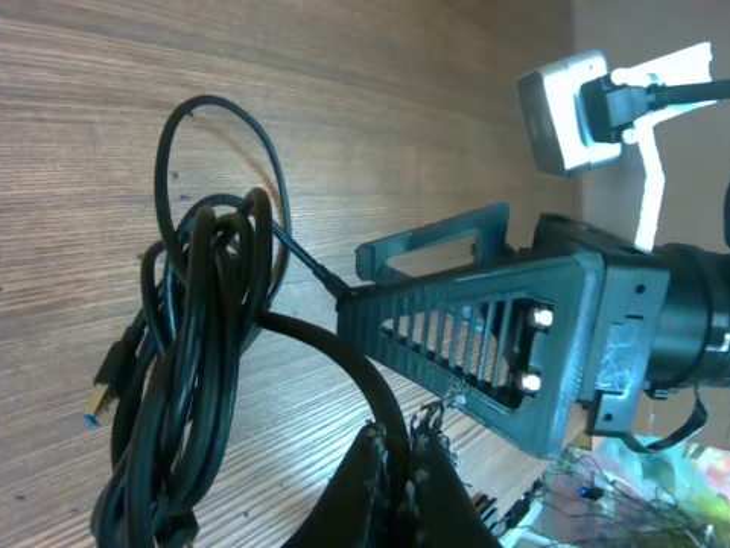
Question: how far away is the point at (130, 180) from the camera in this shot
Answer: 31.7 cm

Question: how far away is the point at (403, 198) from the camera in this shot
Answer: 50.5 cm

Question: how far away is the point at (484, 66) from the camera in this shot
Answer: 61.2 cm

